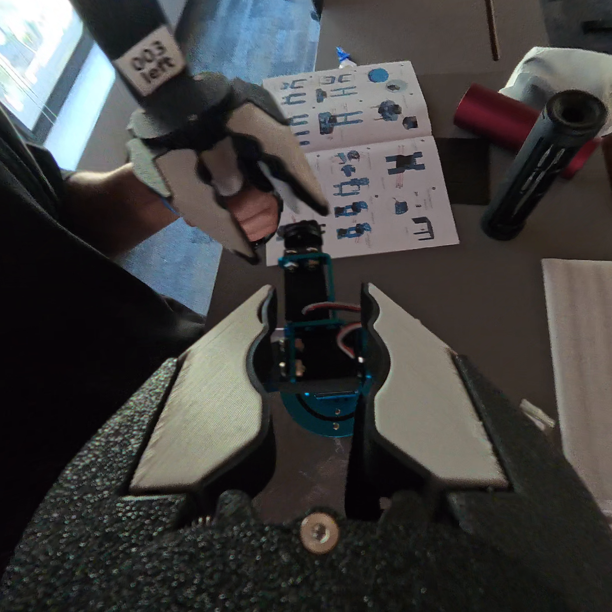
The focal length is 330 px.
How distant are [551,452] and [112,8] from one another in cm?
27.6

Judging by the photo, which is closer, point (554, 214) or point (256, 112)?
point (256, 112)

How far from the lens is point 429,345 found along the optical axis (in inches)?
3.72

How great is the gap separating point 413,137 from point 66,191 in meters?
0.50

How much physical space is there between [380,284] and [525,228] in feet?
0.75

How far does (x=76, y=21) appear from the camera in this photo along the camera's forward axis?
212.9 centimetres

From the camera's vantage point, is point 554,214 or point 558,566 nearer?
point 558,566

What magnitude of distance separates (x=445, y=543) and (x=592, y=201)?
612 mm

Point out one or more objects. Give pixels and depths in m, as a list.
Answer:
- grey table (463, 302): 0.441 m
- black cylinder (544, 165): 0.352 m
- open instruction booklet (377, 165): 0.546 m
- red tube (492, 114): 0.498 m

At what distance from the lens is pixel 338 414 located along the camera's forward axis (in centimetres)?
33.3

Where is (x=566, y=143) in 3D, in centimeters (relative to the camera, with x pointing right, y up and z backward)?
(25.8, 16.0, -32.1)

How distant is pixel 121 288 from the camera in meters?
0.34

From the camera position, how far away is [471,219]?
489 millimetres

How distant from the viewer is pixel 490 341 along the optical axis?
0.41 m

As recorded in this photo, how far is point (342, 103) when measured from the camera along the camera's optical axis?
2.000 ft

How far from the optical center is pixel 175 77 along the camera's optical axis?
24.2cm

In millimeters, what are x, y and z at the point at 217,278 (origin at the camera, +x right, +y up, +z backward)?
(-130, 40, -511)
